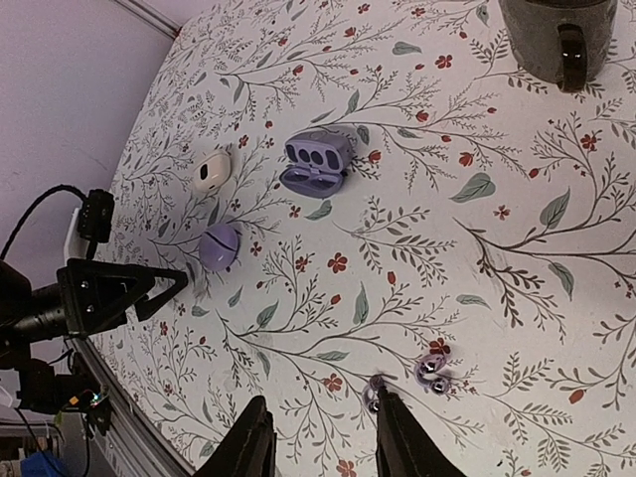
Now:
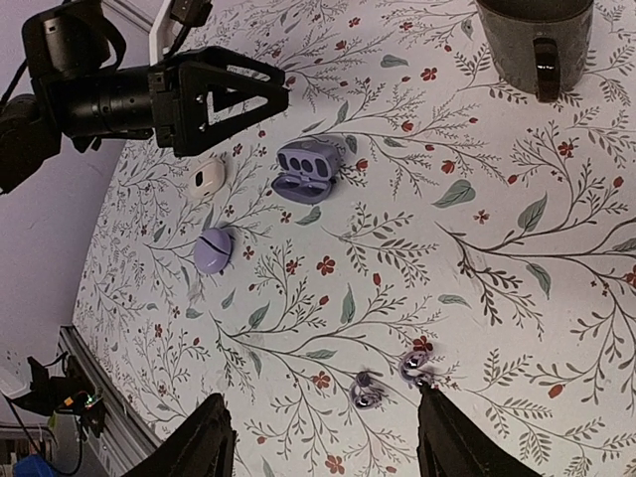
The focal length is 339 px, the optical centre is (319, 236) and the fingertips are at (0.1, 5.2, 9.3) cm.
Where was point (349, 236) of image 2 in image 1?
[362, 232]
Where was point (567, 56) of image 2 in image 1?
[592, 44]
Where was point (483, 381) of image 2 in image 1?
[502, 385]
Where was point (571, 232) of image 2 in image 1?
[595, 229]
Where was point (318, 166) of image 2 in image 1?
[329, 158]
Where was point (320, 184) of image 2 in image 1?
[331, 177]
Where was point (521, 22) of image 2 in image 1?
[544, 7]
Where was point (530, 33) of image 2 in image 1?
[554, 19]
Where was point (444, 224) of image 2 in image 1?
[463, 219]
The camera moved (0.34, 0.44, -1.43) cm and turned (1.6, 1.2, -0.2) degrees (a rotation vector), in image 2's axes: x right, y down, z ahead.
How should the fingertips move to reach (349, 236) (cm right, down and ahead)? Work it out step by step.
Match in image 1: (362, 232)
Lens distortion: small
Corrected for the turn = (362, 232) rotated by (-1.6, -1.2, 0.2) degrees = (355, 242)
Shift in x = 355 - 349 = 6 px, too small to triangulate
Depth by eye: about 28.1 cm
Right of the camera = (x - centre x) * depth / focal length = (349 - 319) * 28.1 / 339 = 2.5 cm
Down from the camera = (y - centre y) * depth / focal length = (236 - 236) * 28.1 / 339 = 0.0 cm
Offset = (right, down, depth) - fingertips = (2.5, 0.0, 28.1) - (0.1, 5.2, 9.3) = (2.4, -5.2, 18.8) cm
Between the fingers? no
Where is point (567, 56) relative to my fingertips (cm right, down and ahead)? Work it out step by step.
Match in image 1: (592, 44)
Lens distortion: too large to triangulate
Depth by eye: about 16.3 cm
Right of the camera: about 16.8 cm
Down from the camera: about -12.2 cm
Offset = (right, down, depth) - fingertips = (16.8, -12.2, 16.3) - (0.1, 5.2, 9.3) = (16.7, -17.4, 7.0) cm
Between the fingers? no
